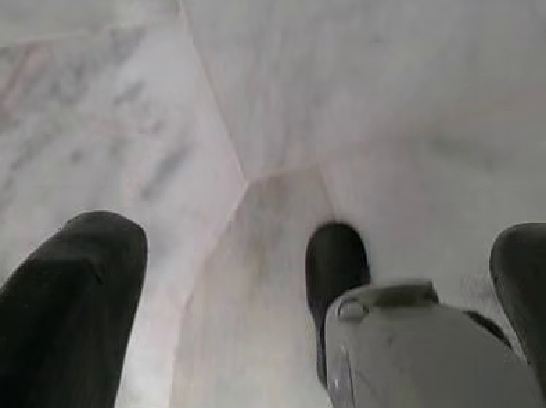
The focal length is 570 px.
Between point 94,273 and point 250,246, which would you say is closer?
point 94,273

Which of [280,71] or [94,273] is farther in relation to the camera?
[280,71]

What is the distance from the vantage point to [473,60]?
0.646 metres

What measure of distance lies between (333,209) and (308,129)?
96mm

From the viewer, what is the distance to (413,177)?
64.2 centimetres

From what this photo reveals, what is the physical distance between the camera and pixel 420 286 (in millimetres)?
306

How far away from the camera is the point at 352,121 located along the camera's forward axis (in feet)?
2.120

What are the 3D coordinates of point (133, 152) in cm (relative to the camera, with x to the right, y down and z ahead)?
(-15.8, -5.8, 64.9)

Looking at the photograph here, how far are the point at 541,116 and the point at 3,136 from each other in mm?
617

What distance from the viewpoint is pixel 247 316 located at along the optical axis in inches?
25.06

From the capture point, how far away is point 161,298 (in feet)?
2.095

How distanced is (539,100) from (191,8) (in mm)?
415

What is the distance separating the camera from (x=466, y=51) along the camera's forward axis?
0.647 m

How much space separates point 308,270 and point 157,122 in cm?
24.1

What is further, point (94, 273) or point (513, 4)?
point (513, 4)

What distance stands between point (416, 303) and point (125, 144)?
45.2cm

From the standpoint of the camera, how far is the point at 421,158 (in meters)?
0.642

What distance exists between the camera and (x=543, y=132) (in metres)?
0.638

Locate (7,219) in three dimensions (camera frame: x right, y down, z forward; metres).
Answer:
(-0.301, 0.018, 0.647)

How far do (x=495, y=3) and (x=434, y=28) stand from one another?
7.8 centimetres

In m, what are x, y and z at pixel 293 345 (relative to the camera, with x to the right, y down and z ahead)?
(0.023, 0.159, 0.634)
